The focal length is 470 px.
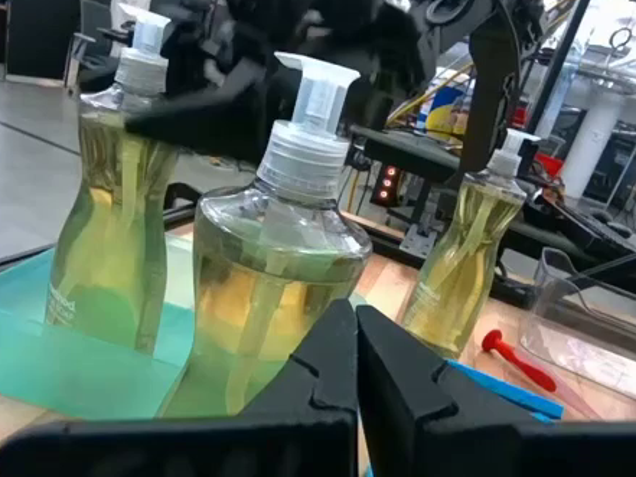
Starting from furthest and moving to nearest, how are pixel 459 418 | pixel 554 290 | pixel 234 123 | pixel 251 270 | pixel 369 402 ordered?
pixel 554 290, pixel 234 123, pixel 251 270, pixel 369 402, pixel 459 418

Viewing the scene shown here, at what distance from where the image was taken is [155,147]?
269 mm

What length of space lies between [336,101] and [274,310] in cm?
6.9

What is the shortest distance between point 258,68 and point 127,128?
79mm

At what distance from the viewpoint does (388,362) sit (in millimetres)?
76

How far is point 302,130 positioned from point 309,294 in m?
0.05

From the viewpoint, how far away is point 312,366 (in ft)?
0.24

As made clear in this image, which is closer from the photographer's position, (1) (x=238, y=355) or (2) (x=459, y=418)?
(2) (x=459, y=418)

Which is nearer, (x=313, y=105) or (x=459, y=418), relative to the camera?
(x=459, y=418)

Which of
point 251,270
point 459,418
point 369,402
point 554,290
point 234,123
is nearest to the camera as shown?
point 459,418

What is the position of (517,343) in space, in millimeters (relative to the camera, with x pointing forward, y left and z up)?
(601, -257, -136)

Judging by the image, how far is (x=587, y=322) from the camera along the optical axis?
0.58 m

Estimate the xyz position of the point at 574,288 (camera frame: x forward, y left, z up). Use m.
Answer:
(0.614, -0.340, -0.067)

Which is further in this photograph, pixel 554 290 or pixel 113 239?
pixel 554 290

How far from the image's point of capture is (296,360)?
0.08 metres

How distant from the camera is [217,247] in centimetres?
14.3

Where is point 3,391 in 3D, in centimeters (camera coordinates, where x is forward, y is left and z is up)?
(29.4, 20.1, -9.8)

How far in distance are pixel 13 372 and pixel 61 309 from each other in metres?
0.05

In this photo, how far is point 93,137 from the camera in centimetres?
25.9

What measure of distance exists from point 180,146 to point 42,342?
5.80 inches

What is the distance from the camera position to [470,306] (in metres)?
0.49

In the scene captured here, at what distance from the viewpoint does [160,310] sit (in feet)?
1.05

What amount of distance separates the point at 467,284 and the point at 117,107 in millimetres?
369
